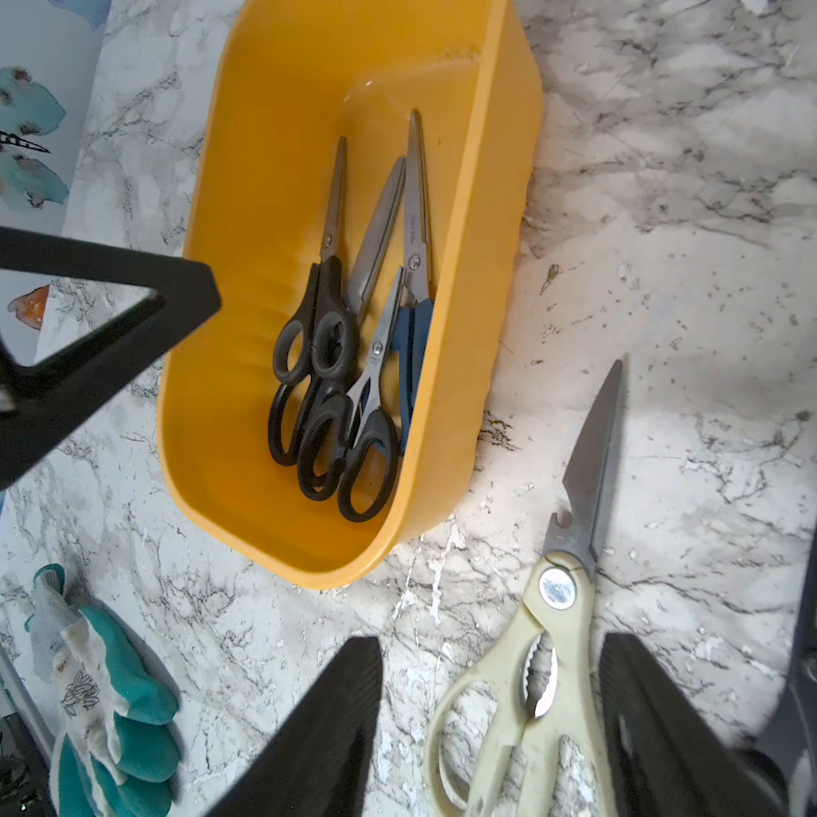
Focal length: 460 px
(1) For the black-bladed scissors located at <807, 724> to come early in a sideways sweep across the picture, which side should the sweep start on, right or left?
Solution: right
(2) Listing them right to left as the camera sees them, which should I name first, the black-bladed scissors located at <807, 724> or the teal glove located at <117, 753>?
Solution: the black-bladed scissors
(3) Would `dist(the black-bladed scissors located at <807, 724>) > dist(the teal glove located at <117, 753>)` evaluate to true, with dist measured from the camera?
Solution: no
